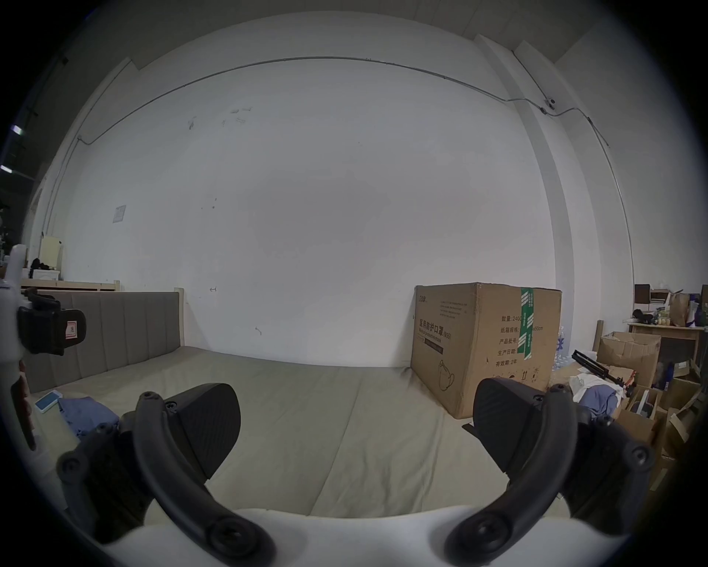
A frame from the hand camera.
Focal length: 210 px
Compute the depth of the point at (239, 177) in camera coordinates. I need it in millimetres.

1178 mm

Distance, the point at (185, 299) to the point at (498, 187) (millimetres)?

2431 mm

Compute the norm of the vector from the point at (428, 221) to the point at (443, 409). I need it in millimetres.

1053 mm

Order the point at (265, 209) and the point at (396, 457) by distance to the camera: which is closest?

The point at (396, 457)

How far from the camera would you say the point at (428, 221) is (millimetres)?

1238 mm

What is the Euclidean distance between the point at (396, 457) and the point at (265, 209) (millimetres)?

1366 mm

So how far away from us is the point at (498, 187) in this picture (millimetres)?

1269 mm

